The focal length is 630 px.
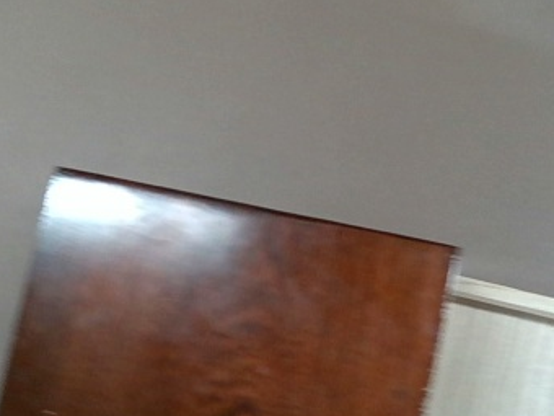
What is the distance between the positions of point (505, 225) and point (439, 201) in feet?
0.202

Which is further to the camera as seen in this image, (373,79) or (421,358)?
(373,79)

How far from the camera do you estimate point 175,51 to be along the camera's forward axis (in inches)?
25.27

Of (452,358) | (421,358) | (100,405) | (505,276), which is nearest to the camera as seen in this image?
(421,358)

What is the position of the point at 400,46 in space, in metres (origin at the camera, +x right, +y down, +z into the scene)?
(0.116, -0.152, 0.602)

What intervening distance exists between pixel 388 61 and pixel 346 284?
0.306 meters

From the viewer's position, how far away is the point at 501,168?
567 mm

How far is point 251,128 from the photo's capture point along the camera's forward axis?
2.014ft

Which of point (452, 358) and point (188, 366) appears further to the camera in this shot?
point (452, 358)

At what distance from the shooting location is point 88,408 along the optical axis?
378mm

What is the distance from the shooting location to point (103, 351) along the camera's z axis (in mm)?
383

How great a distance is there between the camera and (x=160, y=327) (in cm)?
37.9

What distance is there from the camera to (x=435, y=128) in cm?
58.3

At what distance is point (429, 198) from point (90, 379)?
33.6 cm

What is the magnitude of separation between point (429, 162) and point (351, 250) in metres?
0.241

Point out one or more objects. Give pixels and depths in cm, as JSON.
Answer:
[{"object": "drawer", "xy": [548, 397], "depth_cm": 41.7}]

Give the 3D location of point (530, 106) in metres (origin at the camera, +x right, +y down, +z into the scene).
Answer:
(0.228, -0.091, 0.571)

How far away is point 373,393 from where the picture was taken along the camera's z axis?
0.352m
